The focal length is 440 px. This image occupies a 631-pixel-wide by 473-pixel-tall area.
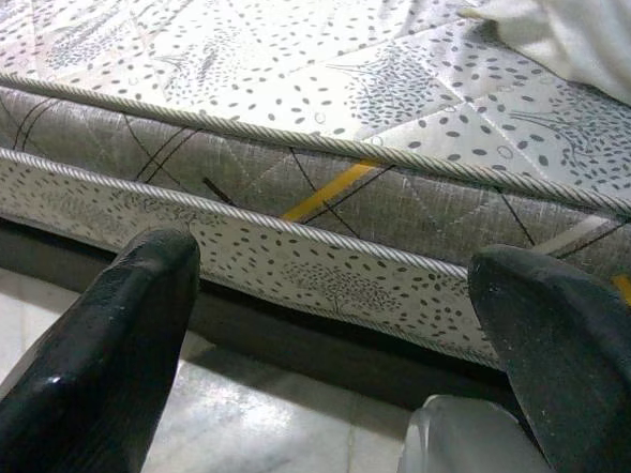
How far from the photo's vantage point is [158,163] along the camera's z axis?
1.144 feet

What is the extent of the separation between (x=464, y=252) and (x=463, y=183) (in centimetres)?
4.7

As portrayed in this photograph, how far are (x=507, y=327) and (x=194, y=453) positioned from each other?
0.595m

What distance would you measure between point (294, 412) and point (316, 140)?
426 millimetres

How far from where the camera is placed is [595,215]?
253 mm

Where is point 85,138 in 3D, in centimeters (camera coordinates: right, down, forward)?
(-19.5, -8.3, 36.3)

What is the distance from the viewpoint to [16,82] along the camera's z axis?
0.380m

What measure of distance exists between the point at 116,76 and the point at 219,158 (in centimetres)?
13.9

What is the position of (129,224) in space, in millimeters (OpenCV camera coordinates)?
(-188, -13, 434)

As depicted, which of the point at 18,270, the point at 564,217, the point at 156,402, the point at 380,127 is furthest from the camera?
the point at 18,270

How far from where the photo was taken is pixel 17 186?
46.9cm

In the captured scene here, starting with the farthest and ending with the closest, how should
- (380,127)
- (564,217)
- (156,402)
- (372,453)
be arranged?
(372,453)
(380,127)
(564,217)
(156,402)

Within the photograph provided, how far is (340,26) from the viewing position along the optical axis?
1.287ft

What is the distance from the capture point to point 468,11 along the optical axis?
0.362 m

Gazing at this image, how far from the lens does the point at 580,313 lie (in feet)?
0.217

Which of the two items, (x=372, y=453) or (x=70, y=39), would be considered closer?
(x=70, y=39)

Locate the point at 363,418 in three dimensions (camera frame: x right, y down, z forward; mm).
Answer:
(63, 242, 580)

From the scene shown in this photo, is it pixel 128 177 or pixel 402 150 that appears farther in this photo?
pixel 128 177

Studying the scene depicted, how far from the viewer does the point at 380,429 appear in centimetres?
57.0

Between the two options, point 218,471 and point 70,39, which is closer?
point 70,39

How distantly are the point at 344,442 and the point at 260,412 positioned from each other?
12.0cm

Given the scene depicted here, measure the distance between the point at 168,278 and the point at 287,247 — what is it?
0.925ft

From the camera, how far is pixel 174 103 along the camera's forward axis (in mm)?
346
